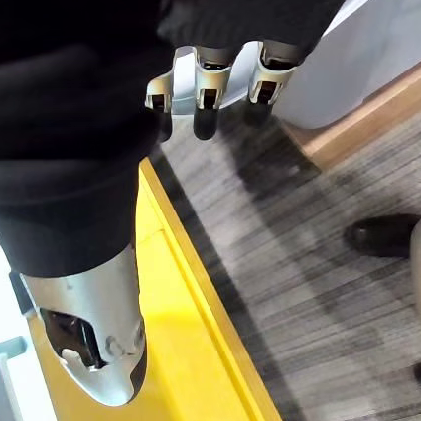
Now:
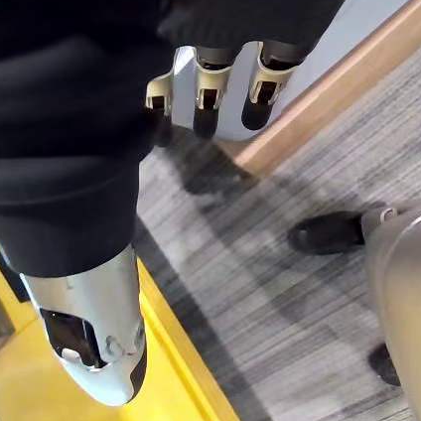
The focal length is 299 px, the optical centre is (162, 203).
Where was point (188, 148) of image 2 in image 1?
[245, 134]
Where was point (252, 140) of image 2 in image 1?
[325, 129]
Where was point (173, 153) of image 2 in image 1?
[230, 137]
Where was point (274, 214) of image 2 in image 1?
[332, 210]
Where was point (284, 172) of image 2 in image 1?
[350, 166]
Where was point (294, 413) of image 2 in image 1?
[325, 409]
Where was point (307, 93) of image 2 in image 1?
[394, 85]
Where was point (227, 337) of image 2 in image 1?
[265, 325]
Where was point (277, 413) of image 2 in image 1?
[308, 406]
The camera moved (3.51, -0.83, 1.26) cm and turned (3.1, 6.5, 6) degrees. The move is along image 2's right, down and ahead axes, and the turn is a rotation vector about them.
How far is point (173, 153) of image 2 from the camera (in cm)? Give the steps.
Same point in image 1: (230, 137)
Lens distortion: small
Corrected for the turn = (230, 137) rotated by (-3.1, -6.5, -6) degrees = (188, 150)
Parallax in x = 188 - 173 = 15 px
Pixels from centre = 188 - 162 = 26 px
Depth = (focal length × move right - pixels from centre × move ahead) / parallax = (299 × 3.51 - 26 × 1.26) / 15 = (1049.49 - 32.76) / 15 = 1016.73 / 15 = 67.8 cm
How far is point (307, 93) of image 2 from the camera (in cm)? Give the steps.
Same point in image 1: (394, 85)
Lens distortion: small
Corrected for the turn = (394, 85) rotated by (-3.1, -6.5, -6) degrees = (329, 91)
Parallax in x = 329 - 307 = 22 px
Pixels from centre = 329 - 162 = 167 px
Depth = (focal length × move right - pixels from centre × move ahead) / parallax = (299 × 3.51 - 167 × 1.26) / 22 = (1049.49 - 210.42) / 22 = 839.07 / 22 = 38.1 cm
